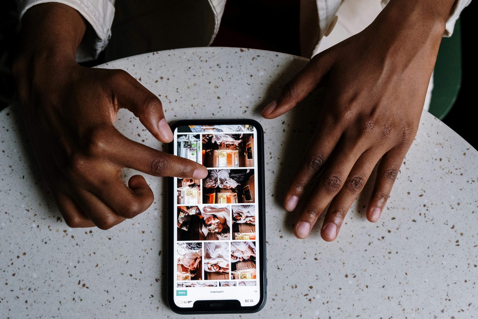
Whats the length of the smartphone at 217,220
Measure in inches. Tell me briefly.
Physically, the smartphone at 217,220 is about 6.0 inches in length.
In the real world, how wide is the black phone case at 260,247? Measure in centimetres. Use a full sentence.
For the black phone case at 260,247, the width is 7.6 centimetres.
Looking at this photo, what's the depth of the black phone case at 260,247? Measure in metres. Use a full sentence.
The black phone case at 260,247 is at a depth of 0.311 metres.
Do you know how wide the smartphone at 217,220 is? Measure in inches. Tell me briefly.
The true width of the smartphone at 217,220 is 3.0 inches.
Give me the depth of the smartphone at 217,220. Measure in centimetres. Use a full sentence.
Measured from the camera, the smartphone at 217,220 is 31.1 centimetres away.
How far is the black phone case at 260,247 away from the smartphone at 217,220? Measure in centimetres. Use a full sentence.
In the real scene, the black phone case at 260,247 and the smartphone at 217,220 are separated by 4.0 centimetres, point to point.
